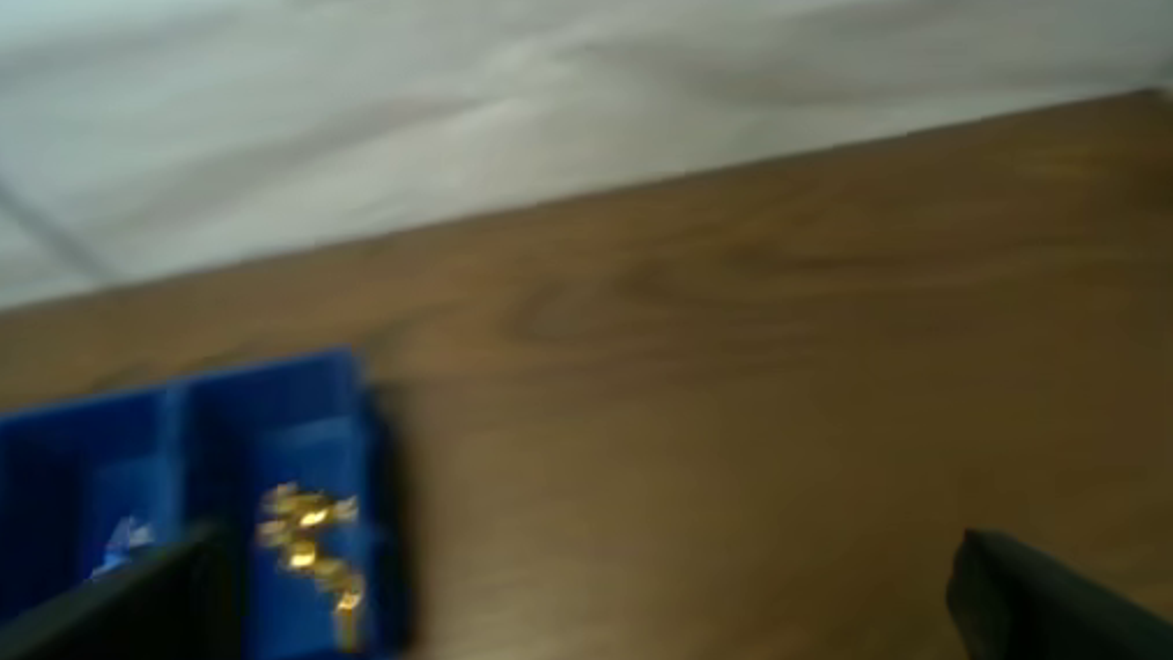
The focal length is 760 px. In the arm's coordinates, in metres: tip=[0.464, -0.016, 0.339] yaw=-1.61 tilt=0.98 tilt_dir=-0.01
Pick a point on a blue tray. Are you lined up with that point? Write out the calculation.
Blue tray: pixel (5, 492)
Spot straight below the gripper: (628, 657)
Gap right in the picture ≈ -0.322 m
Gap up in the picture ≈ 0.063 m
Picture right, in the arm's axes = (cos(yaw), sin(yaw)) = (cos(-1.61), sin(-1.61)) = (-0.039, -0.999)
Picture up, in the arm's axes = (-sin(yaw), cos(yaw)) = (0.999, -0.039)
Move = gap right × picture right + gap up × picture up = -0.322 × (-0.039, -0.999) + 0.063 × (0.999, -0.039) = (0.075, 0.319) m
Goal = tip + move = (0.464, -0.016) + (0.075, 0.319) = (0.539, 0.303) m
Length of the move = √(0.075² + 0.319²) = 0.328 m
Lined up (within 0.02 m)? 0.328 ≥ 0.02, so no
